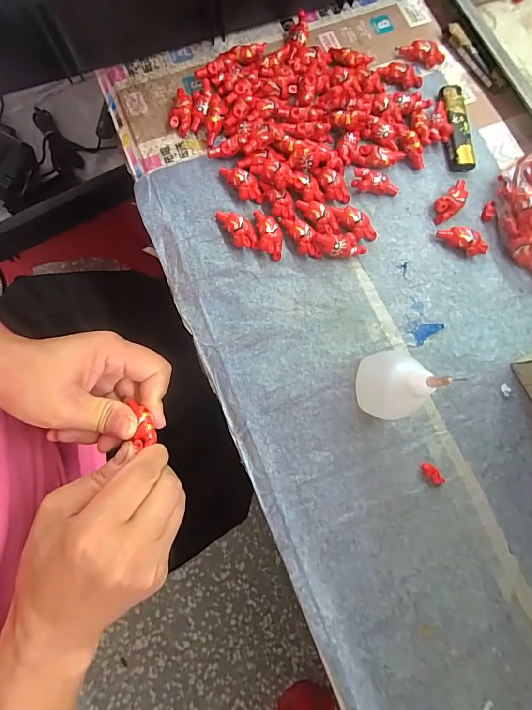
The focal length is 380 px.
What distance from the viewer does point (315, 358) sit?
30.0cm

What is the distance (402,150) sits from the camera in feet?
1.01

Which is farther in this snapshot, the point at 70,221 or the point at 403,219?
the point at 70,221

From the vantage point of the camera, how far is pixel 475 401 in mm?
305

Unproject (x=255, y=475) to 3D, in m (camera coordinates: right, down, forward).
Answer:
(-0.009, 0.083, 0.294)

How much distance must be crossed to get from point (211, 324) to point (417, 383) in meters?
0.15

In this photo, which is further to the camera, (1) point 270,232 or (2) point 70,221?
(2) point 70,221

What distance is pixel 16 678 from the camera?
230mm

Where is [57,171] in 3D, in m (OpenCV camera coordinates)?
(-0.325, -0.290, 0.548)

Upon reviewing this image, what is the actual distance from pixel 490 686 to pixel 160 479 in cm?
25.6

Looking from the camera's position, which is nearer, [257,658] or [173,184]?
[173,184]

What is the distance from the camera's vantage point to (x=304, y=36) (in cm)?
31.0

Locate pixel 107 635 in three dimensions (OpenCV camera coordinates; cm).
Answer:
(-35.9, 60.5, 93.6)

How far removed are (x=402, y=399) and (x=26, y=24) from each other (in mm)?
363

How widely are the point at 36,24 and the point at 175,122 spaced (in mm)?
113

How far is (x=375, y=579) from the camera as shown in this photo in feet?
0.95

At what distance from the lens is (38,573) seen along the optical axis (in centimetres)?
22.1

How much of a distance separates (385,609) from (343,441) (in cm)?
10.9

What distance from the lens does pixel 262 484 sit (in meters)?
0.29

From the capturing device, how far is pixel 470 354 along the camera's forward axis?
0.31 m

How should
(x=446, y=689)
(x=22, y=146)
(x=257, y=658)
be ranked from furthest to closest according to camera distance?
1. (x=257, y=658)
2. (x=22, y=146)
3. (x=446, y=689)

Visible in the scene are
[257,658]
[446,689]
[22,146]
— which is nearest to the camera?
[446,689]

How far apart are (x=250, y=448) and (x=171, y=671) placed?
91.1cm
